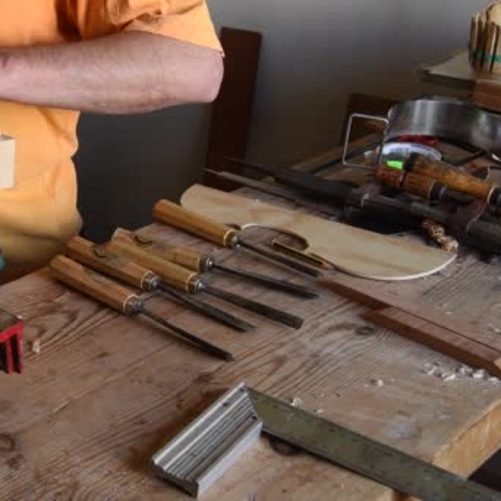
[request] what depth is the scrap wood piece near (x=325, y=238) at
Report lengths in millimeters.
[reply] Close to 1552 millimeters.
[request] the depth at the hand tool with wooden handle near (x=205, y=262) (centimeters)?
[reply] 146.5 centimeters.
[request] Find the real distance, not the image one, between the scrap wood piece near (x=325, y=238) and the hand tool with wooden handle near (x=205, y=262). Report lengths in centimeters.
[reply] It's about 17.8 centimeters.
